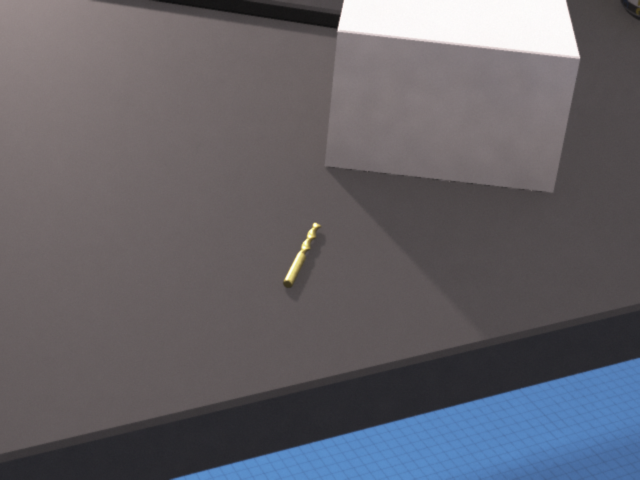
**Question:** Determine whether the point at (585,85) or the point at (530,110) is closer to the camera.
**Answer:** point at (530,110)

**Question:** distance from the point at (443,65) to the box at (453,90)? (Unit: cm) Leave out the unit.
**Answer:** 1.3

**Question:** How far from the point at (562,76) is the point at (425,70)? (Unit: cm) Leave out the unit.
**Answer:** 6.3

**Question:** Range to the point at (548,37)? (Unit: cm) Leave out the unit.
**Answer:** 59.2

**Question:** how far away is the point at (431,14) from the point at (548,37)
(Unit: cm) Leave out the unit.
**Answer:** 5.7

